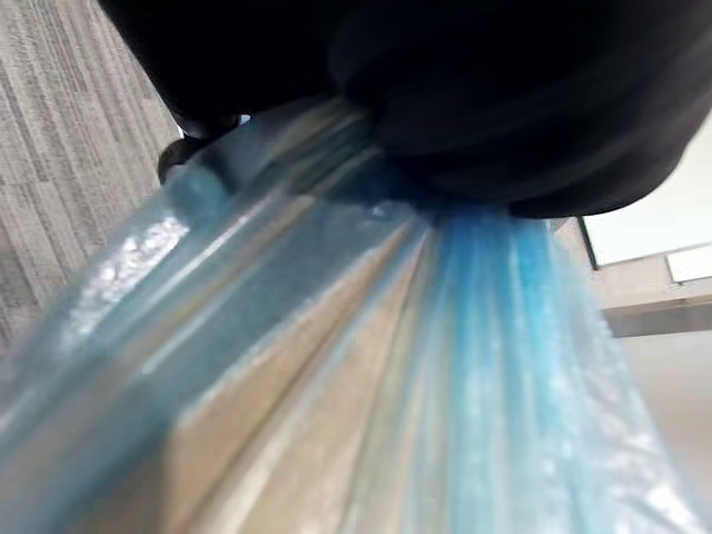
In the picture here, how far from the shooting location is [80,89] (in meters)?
0.58

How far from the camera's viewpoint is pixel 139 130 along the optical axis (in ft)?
2.08

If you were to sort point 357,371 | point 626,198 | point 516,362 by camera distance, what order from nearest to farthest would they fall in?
1. point 626,198
2. point 357,371
3. point 516,362

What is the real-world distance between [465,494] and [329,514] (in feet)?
0.17

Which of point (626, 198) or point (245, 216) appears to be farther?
point (245, 216)

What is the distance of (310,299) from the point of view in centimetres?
9.3

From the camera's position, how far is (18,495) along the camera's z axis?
0.324 ft

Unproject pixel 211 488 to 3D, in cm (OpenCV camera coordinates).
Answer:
(-4.5, 6.2, 9.8)

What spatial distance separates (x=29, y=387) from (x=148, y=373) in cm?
4.5

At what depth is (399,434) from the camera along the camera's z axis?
0.12m

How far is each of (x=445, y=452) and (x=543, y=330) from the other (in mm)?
61

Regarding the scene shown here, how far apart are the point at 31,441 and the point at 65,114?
0.69 m

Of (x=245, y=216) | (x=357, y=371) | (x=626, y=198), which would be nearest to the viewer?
(x=626, y=198)

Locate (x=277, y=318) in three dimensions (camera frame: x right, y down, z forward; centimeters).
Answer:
(-2.5, 1.2, 9.7)

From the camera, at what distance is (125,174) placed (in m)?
0.60

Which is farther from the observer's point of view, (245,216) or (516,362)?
(516,362)

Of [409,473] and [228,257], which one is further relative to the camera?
[409,473]

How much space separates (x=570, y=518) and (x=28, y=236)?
711 millimetres

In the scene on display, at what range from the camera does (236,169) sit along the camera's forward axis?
0.272ft

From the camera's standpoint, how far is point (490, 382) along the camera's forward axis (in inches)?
5.26

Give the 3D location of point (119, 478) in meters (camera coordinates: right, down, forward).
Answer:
(-0.073, 0.060, 0.100)

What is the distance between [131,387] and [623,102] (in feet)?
0.45

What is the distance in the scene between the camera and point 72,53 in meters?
0.58
